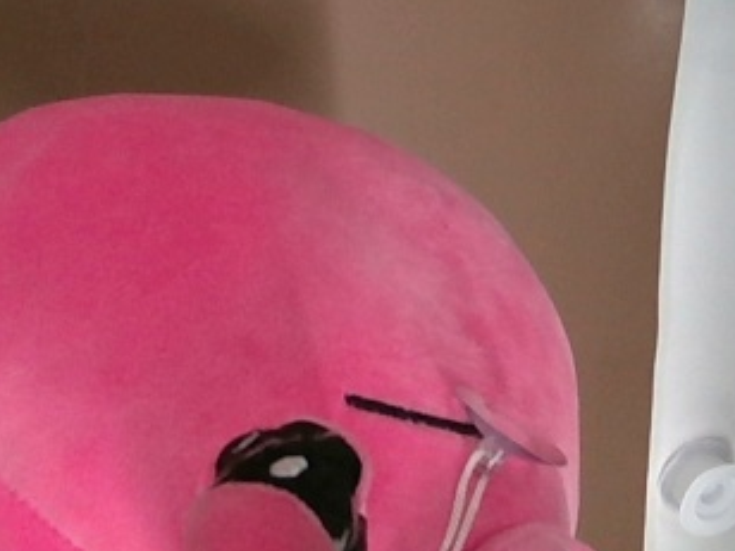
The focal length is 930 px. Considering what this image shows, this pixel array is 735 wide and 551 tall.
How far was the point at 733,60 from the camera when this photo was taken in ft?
1.688

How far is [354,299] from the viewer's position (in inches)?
8.70

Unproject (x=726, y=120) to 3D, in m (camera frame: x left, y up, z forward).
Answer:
(-0.206, 0.089, 0.529)

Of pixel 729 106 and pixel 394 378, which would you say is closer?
pixel 394 378

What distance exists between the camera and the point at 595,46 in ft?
1.581

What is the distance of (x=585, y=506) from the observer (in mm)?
610

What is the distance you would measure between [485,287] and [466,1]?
25.2cm

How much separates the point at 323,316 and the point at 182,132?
80mm

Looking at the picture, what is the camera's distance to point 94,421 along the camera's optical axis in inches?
7.69

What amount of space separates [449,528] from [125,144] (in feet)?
0.456

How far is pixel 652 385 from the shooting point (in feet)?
1.928

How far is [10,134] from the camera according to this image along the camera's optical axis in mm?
273

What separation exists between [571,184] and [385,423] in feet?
1.118

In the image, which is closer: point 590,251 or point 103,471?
point 103,471

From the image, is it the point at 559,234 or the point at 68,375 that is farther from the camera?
the point at 559,234

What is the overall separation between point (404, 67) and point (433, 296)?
0.250m

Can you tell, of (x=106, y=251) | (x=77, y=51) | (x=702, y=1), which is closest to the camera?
(x=106, y=251)

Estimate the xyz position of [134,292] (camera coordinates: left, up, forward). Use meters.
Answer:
(0.055, -0.004, 0.216)

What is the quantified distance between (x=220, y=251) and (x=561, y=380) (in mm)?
91

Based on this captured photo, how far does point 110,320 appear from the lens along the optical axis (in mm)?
211

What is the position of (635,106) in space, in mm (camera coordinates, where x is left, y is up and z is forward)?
(-146, 93, 503)

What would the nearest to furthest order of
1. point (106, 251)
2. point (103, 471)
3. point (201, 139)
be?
point (103, 471) < point (106, 251) < point (201, 139)

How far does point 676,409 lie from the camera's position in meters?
0.603
